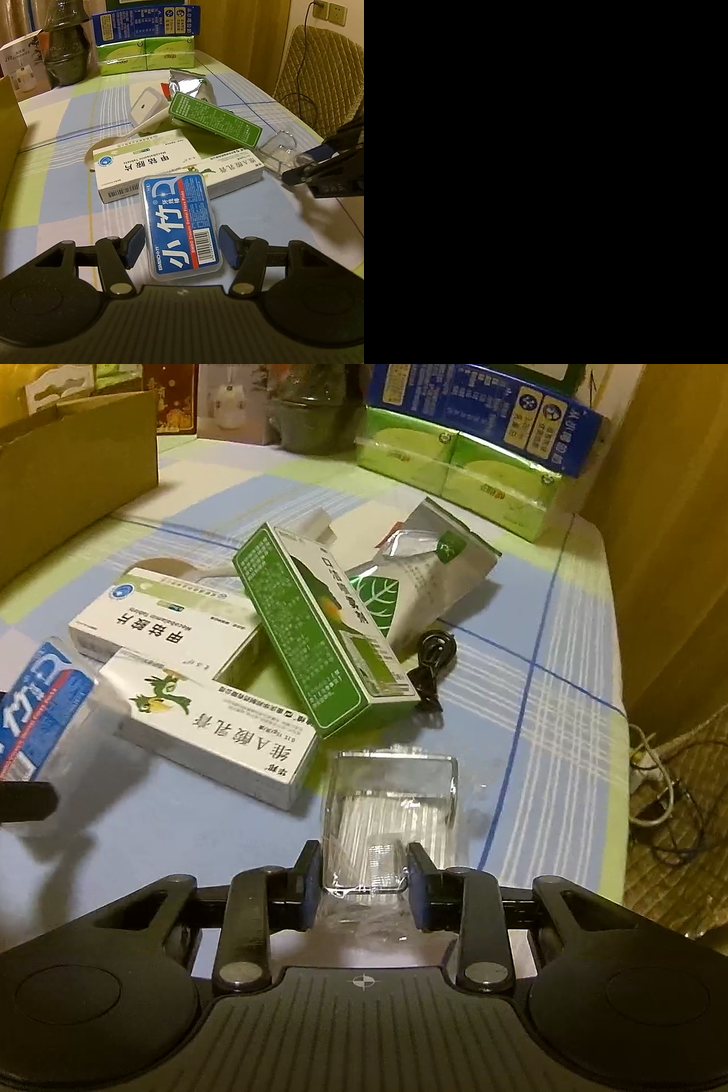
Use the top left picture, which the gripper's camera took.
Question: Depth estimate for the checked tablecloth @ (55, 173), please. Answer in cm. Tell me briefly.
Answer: From the lens, the checked tablecloth @ (55, 173) is about 25.8 centimeters away.

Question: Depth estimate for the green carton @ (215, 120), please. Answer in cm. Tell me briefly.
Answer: From the lens, the green carton @ (215, 120) is about 23.7 centimeters away.

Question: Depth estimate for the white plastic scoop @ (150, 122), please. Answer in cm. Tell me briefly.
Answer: From the lens, the white plastic scoop @ (150, 122) is about 29.1 centimeters away.

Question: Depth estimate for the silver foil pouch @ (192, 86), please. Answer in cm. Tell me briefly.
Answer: From the lens, the silver foil pouch @ (192, 86) is about 33.5 centimeters away.

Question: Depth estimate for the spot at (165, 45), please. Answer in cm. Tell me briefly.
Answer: From the lens, the spot at (165, 45) is about 46.5 centimeters away.

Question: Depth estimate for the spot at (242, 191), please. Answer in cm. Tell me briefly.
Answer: From the lens, the spot at (242, 191) is about 23.7 centimeters away.

